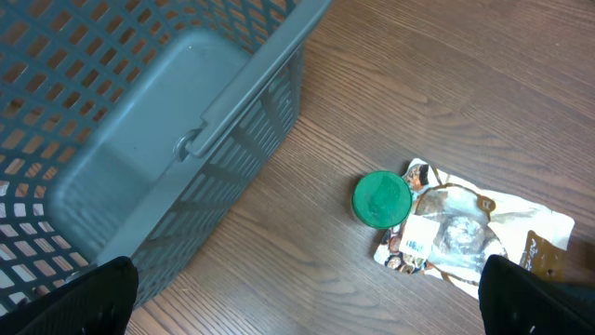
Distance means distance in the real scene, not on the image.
Next, the distance between the spot at (x=22, y=172) and the spot at (x=503, y=198).
Close to 61.3 centimetres.
What's farther from the viewpoint: the spot at (x=251, y=119) or the spot at (x=22, y=172)?
My answer is the spot at (x=22, y=172).
Find the distance between the spot at (x=503, y=198) and the camera.
The depth is 40.7 centimetres.
Given the spot at (x=19, y=288) and the spot at (x=405, y=135), return the one farther from the camera.
The spot at (x=405, y=135) is the more distant one.
Tell me if the spot at (x=218, y=31) is nearer to the camera than 20 centimetres. (Y/N)
N.
Not the pixel distance, the real one: how far is the spot at (x=251, y=119) from the spot at (x=405, y=135)?
~27.0 centimetres
I want to know how far the spot at (x=444, y=57) is from the camera.
That's 45.0 centimetres.
How long would a straight line from the spot at (x=218, y=31) to the spot at (x=19, y=288) be?
I get 38.1 centimetres.
